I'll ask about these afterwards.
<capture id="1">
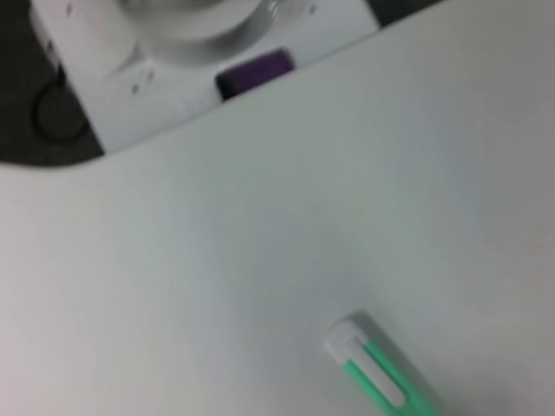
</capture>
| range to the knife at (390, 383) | 22 centimetres |
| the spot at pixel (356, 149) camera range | 25 centimetres |
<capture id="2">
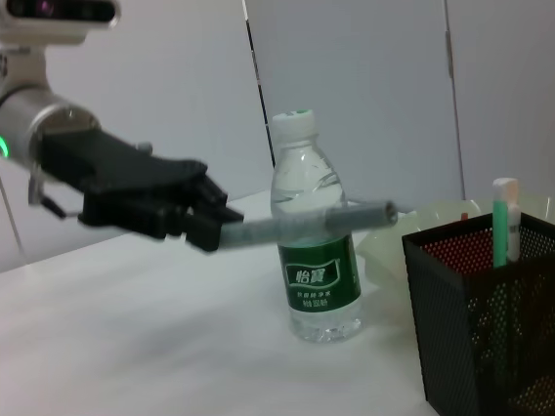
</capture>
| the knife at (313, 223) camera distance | 36 centimetres |
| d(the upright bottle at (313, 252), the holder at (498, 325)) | 17 centimetres |
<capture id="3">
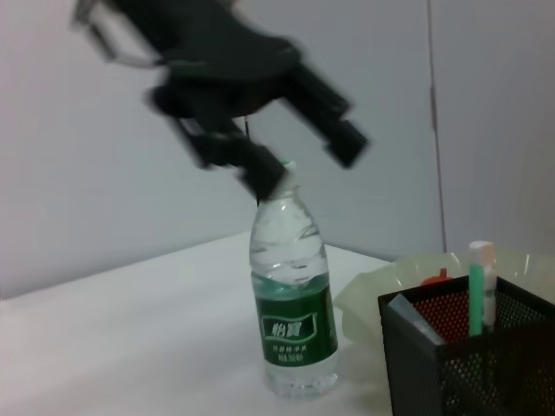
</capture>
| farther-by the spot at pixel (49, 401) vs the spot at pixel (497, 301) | 18 centimetres |
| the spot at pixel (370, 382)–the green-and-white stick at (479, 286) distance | 17 centimetres |
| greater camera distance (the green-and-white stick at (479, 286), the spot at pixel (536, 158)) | the spot at pixel (536, 158) |
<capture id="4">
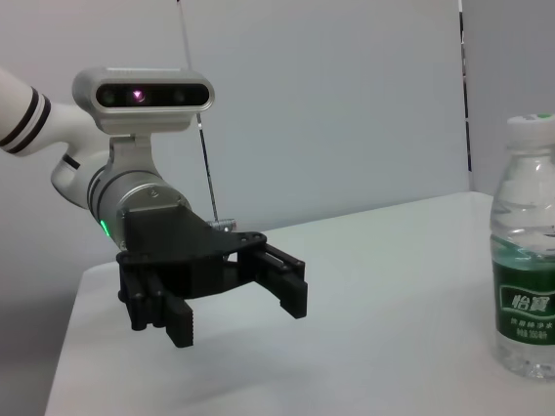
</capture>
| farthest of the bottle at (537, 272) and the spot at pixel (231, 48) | the spot at pixel (231, 48) |
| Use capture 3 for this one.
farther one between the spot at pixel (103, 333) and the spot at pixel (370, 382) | the spot at pixel (103, 333) |
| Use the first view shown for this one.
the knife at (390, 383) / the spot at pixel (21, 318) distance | 15 centimetres |
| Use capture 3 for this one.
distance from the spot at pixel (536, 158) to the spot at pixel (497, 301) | 24 centimetres |
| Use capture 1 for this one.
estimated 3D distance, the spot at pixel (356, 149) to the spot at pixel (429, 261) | 5 centimetres |
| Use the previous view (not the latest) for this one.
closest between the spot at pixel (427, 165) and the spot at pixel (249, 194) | the spot at pixel (427, 165) |
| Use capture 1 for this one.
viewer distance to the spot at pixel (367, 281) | 24 centimetres |
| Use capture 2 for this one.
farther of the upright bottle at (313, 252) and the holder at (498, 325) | the upright bottle |
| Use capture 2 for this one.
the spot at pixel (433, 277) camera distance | 31 centimetres |
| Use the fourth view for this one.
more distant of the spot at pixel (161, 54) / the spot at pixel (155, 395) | the spot at pixel (161, 54) |
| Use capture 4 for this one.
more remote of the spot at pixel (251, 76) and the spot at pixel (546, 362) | the spot at pixel (251, 76) |
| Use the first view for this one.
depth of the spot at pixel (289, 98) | 25 centimetres |
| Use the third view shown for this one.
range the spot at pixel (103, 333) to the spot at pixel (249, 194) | 40 centimetres |
